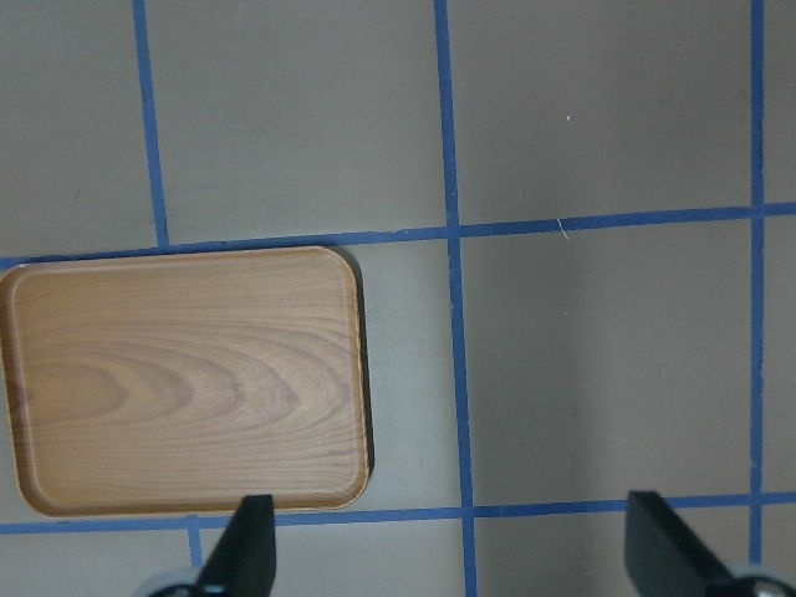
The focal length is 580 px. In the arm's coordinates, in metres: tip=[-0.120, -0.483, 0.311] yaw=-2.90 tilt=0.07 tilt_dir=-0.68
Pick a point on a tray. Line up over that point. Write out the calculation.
Tray: pixel (178, 382)
Where the gripper would land: (435, 345)
Offset right in the picture ~ -0.222 m
Offset up in the picture ~ -0.028 m
Picture right, in the arm's axes = (cos(yaw), sin(yaw)) = (cos(-2.90), sin(-2.90)) = (-0.971, -0.239)
Picture up, in the arm's axes = (-sin(yaw), cos(yaw)) = (0.239, -0.971)
Move = offset right * picture right + offset up * picture up = -0.222 * (-0.971, -0.239) + (-0.028) * (0.239, -0.971) = (0.209, 0.080) m
Goal = tip + move = (-0.120, -0.483) + (0.209, 0.080) = (0.089, -0.403) m
Length of the move = sqrt(0.209**2 + 0.080**2) = 0.224 m
Lined up already (within 0.02 m)? 0.224 >= 0.02, so no
